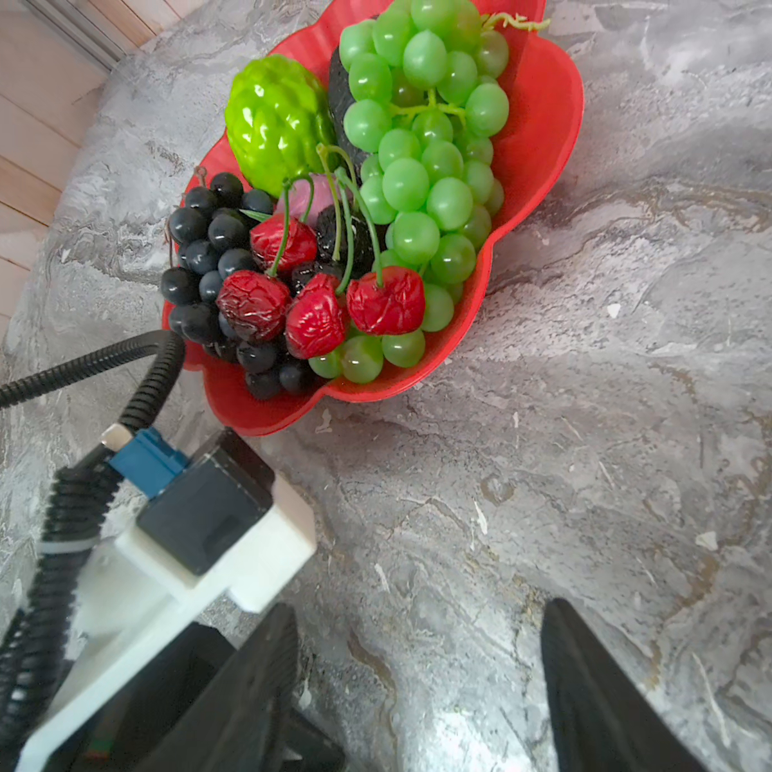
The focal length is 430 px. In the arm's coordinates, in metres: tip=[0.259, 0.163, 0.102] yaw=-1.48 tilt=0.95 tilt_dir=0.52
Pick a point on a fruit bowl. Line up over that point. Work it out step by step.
Fruit bowl: pixel (540, 78)
Going straight down, the gripper lands at: (528, 594)
Error right in the image ~ 0.039 m
Error up in the image ~ 0.183 m
Image right, in the arm's axes = (cos(yaw), sin(yaw)) = (cos(-1.48), sin(-1.48)) = (0.091, -0.996)
Image up, in the arm's axes = (-sin(yaw), cos(yaw)) = (0.996, 0.091)
Move = error right * image right + error up * image up = 0.039 * (0.091, -0.996) + 0.183 * (0.996, 0.091) = (0.186, -0.022) m
Goal = tip + move = (0.259, 0.163) + (0.186, -0.022) = (0.445, 0.141) m
Length of the move = sqrt(0.186**2 + (-0.022)**2) = 0.187 m
Lined up to begin with (within 0.02 m)? 0.187 >= 0.02, so no
